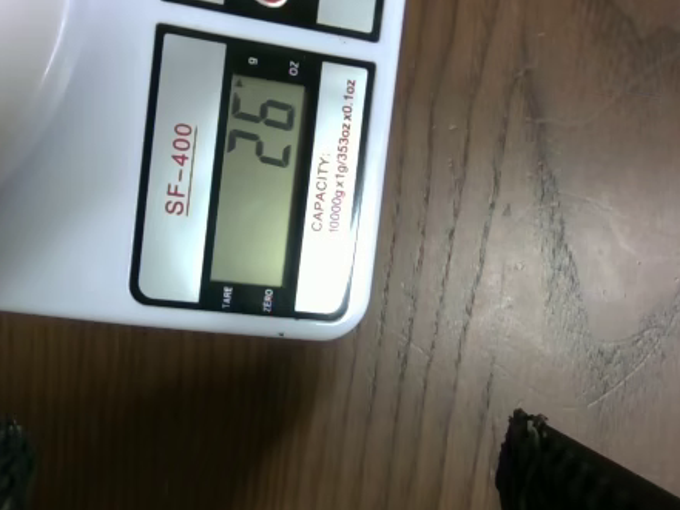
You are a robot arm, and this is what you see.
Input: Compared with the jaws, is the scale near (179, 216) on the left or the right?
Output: Left
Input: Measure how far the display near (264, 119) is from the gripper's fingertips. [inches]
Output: 3.1 inches
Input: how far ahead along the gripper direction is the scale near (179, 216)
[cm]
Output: 4.7 centimetres
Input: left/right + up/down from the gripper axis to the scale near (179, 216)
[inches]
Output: 0.9 inches to the left; 1.2 inches up
